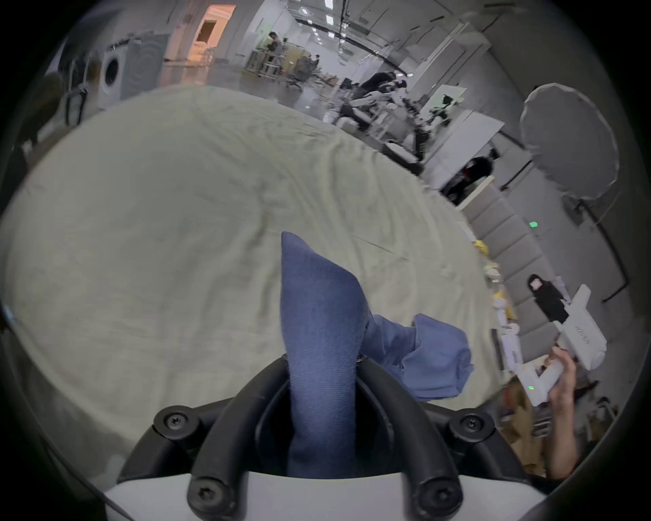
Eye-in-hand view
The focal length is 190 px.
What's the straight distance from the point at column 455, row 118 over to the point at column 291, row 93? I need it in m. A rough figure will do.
3.58m
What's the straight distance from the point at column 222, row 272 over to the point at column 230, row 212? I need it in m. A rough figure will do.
0.11m
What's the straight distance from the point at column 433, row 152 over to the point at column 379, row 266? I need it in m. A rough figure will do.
3.78m
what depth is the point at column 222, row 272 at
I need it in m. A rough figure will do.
0.23m
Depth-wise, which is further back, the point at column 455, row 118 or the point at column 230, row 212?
the point at column 455, row 118
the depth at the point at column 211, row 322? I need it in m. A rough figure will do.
0.19m
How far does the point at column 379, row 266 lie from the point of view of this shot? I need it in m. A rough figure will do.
0.38m
